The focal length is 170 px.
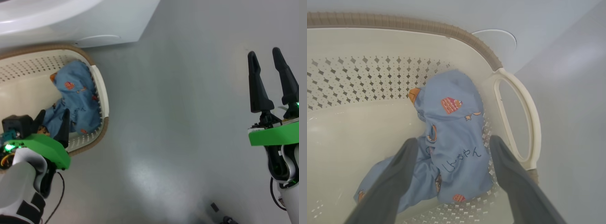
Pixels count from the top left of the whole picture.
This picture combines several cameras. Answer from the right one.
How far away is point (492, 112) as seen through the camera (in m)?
0.195

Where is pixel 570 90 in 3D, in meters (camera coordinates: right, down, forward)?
(0.320, -0.060, 0.462)

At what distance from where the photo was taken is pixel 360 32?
0.593 ft

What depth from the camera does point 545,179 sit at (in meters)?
0.329

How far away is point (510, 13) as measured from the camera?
0.219m

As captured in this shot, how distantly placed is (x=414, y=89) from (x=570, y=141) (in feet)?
1.248

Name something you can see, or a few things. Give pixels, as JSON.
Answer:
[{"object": "garment", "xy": [453, 141]}]

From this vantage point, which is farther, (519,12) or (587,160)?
(587,160)

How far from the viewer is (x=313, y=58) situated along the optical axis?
190mm

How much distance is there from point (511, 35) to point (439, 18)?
0.116 meters

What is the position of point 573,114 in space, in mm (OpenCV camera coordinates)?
(309, 6, 429)

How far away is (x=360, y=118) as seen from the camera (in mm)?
270

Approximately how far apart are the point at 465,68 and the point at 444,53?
32mm

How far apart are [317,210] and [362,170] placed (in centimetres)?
7.1

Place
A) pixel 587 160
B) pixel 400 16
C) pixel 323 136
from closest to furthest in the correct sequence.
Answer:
pixel 400 16
pixel 323 136
pixel 587 160

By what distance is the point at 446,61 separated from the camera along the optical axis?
22.3cm

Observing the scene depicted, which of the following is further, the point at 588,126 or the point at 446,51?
the point at 588,126

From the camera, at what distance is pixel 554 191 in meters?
0.325
